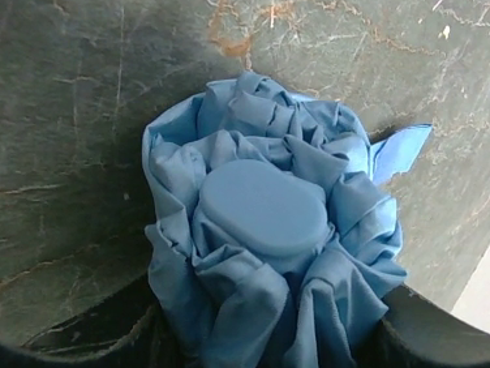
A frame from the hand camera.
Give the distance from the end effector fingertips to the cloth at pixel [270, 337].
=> 71 millimeters
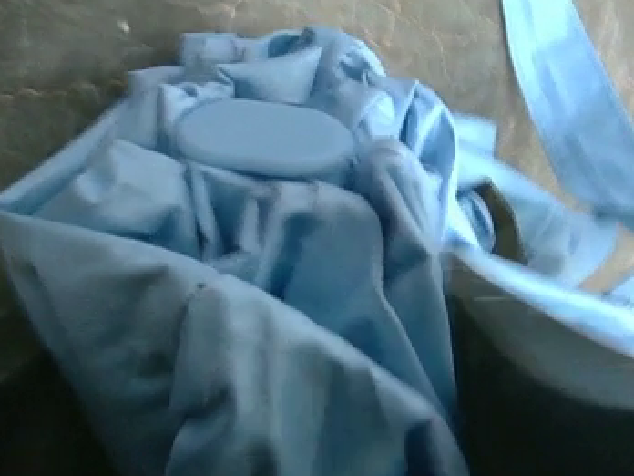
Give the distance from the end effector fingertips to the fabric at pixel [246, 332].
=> 68 millimeters
